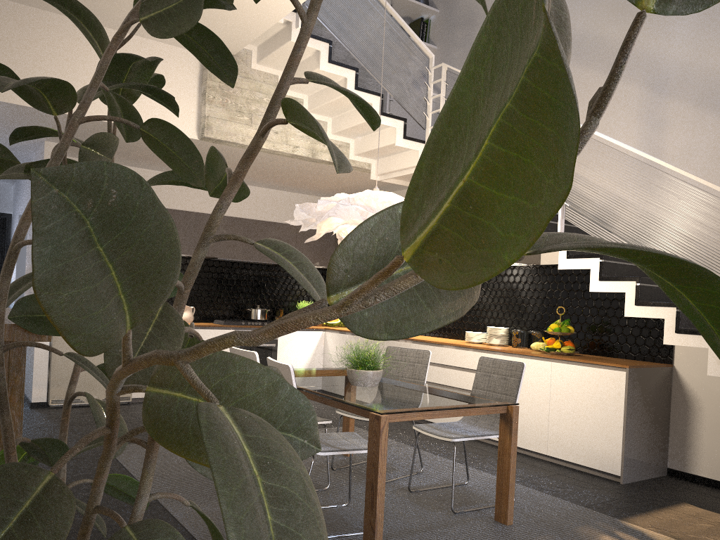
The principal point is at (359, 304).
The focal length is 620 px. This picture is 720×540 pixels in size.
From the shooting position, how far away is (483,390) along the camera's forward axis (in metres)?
4.30

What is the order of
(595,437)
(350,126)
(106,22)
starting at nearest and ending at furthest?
1. (595,437)
2. (106,22)
3. (350,126)

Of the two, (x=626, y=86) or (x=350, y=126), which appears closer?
(x=626, y=86)

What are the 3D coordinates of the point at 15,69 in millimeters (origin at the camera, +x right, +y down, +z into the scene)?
(-2810, -1919, 5083)

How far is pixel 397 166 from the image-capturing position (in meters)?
6.53

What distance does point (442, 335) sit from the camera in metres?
7.24

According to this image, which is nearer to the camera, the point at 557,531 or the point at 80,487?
the point at 557,531

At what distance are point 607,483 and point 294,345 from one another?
14.5ft

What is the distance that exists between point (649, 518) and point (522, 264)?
284 cm

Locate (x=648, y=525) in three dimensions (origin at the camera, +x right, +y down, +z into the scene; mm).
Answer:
(1742, 1336, 3758)

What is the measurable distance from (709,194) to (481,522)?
246cm

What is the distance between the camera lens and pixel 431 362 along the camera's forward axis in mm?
6515

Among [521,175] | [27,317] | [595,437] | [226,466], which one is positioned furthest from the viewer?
[595,437]

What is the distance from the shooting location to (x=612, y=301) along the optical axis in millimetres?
5438

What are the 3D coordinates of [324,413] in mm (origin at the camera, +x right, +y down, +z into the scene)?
(-395, 1211, 6931)

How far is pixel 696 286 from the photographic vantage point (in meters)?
0.47

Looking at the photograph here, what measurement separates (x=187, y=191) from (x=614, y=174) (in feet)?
17.2

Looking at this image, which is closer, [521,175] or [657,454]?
[521,175]

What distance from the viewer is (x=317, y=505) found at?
46cm

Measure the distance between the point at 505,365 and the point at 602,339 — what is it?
1.75m

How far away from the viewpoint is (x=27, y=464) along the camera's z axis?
556 millimetres

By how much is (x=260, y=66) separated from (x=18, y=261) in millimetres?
4639

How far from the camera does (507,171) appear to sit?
0.33 m
